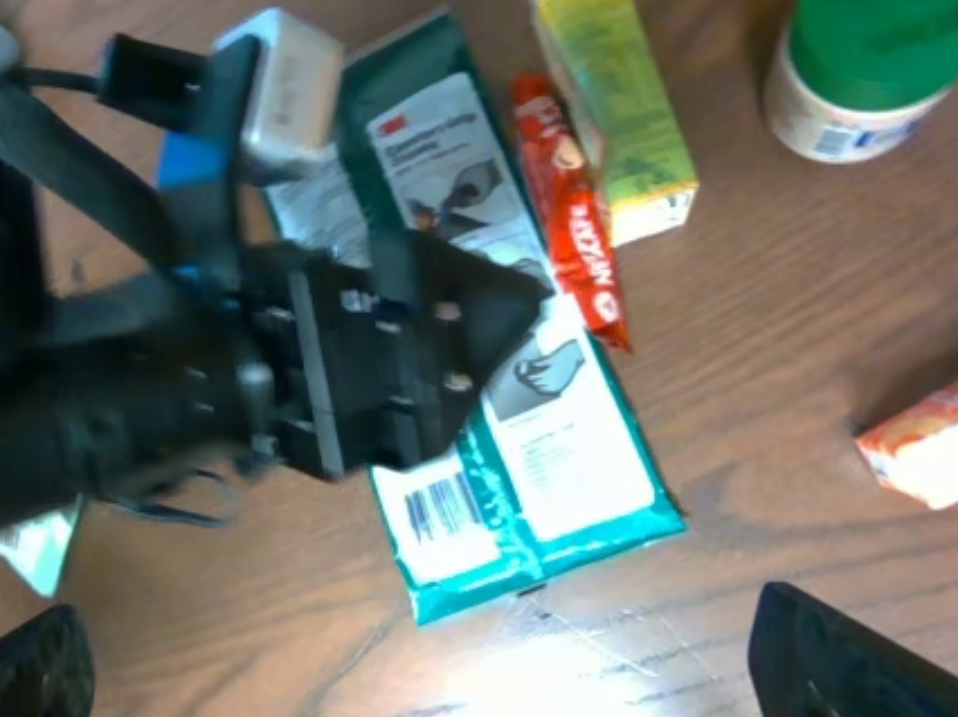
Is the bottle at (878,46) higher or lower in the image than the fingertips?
The bottle at (878,46) is higher in the image.
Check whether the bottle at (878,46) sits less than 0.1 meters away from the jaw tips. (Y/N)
N
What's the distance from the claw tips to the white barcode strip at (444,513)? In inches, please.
10.8 inches, roughly.
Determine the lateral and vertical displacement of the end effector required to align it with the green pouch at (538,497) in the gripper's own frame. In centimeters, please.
To center the green pouch at (538,497) on the tool axis, the gripper moves 6.3 centimeters to the right and 12.3 centimeters down.
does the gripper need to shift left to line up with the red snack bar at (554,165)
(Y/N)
N
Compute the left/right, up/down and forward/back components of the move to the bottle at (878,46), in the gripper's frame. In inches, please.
In gripper coordinates, the offset from the fingertips to the bottle at (878,46) is 6.4 inches to the right, 3.0 inches up and 8.2 inches forward.
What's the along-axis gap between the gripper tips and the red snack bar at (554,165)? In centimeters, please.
Approx. 30.2 centimeters.
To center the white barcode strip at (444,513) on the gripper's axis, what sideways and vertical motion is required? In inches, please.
It's 0.7 inches to the right and 5.4 inches down.
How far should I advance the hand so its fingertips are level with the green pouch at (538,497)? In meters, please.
0.229 meters or so.
